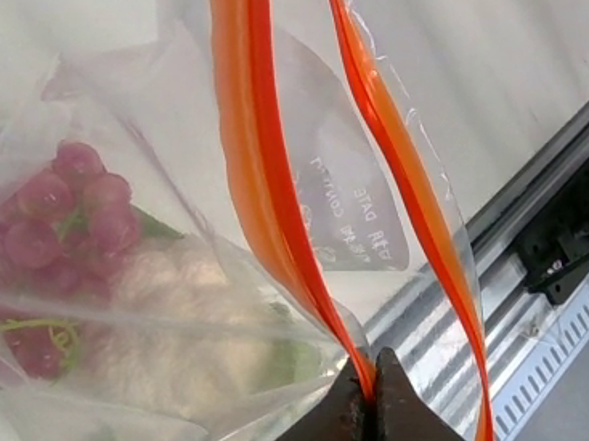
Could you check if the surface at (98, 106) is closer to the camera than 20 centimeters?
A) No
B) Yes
A

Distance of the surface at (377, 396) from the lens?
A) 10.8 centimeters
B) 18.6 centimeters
A

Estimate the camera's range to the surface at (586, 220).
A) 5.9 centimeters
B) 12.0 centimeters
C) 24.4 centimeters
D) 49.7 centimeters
D

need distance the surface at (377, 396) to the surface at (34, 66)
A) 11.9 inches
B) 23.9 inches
A

